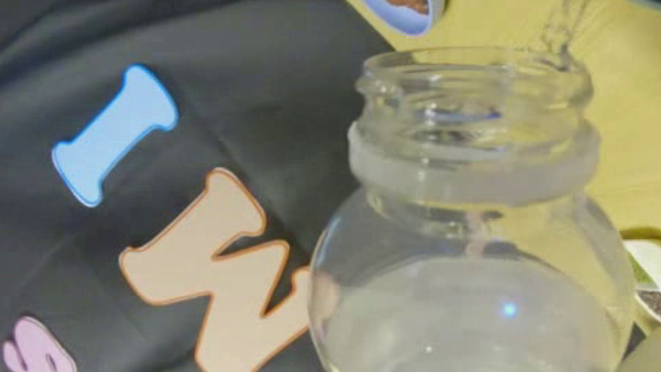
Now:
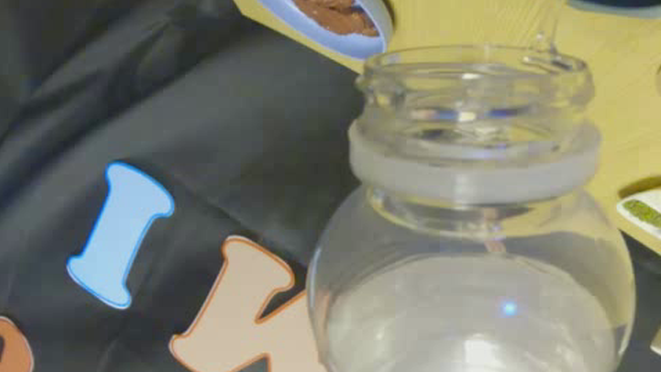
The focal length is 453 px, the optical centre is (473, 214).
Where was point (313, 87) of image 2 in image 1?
[343, 49]
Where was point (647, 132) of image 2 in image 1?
[656, 179]
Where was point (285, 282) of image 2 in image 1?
[255, 228]
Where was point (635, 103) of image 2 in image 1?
[653, 144]
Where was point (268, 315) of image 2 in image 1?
[227, 255]
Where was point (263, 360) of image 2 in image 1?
[205, 297]
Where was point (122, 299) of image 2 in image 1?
[92, 197]
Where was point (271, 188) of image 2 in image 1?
[273, 136]
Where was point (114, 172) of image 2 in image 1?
[132, 73]
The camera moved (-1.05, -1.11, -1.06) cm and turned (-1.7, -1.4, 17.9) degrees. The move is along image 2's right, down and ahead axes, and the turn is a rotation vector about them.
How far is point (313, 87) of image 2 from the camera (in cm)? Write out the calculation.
Match in image 1: (343, 49)
Lens distortion: too large to triangulate
Depth ≈ 71.7 cm
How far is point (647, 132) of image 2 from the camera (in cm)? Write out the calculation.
Match in image 1: (656, 179)
Lens distortion: too large to triangulate
Depth ≈ 37.7 cm
